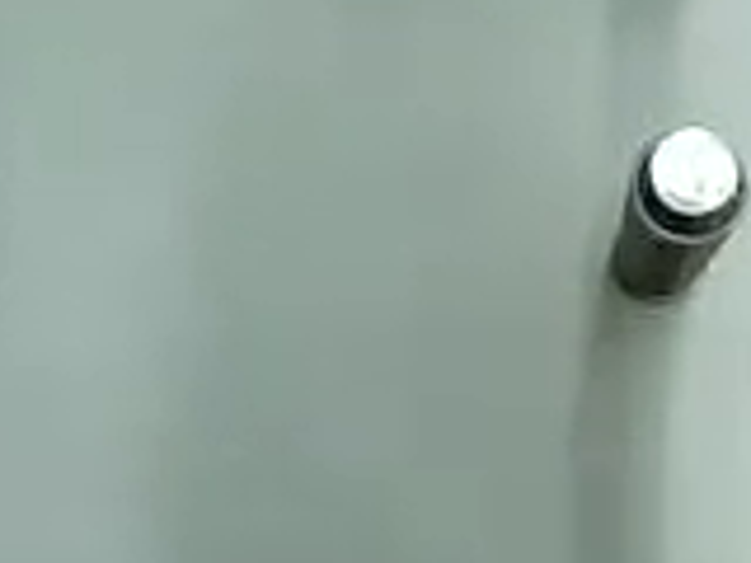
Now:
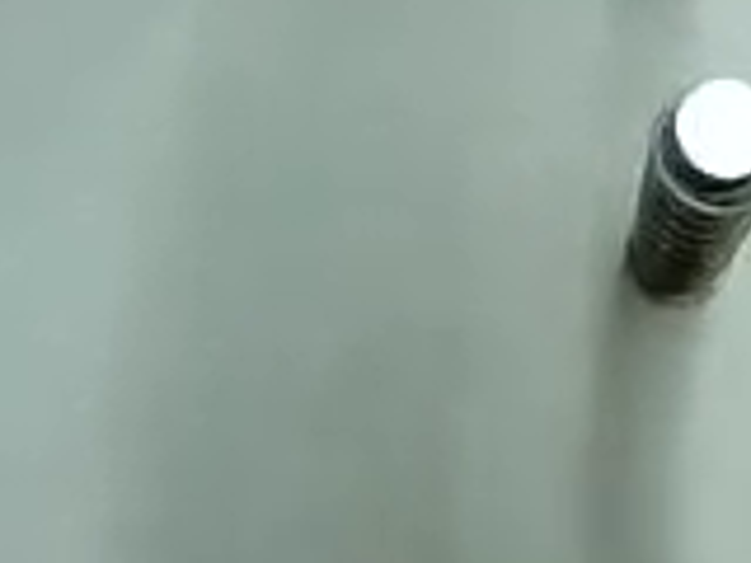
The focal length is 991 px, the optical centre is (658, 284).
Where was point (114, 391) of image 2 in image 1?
[148, 373]
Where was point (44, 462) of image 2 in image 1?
[81, 436]
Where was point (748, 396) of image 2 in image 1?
[724, 394]
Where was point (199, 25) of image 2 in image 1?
[228, 35]
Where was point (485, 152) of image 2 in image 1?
[491, 163]
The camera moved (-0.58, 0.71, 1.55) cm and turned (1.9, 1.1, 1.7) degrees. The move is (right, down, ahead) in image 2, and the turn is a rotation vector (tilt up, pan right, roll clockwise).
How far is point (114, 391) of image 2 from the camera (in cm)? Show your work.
Same point in image 1: (148, 373)
Lens distortion: too large to triangulate
Depth ≈ 15.4 cm
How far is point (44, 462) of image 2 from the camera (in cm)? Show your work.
Same point in image 1: (81, 436)
Lens distortion: too large to triangulate
Depth ≈ 15.0 cm
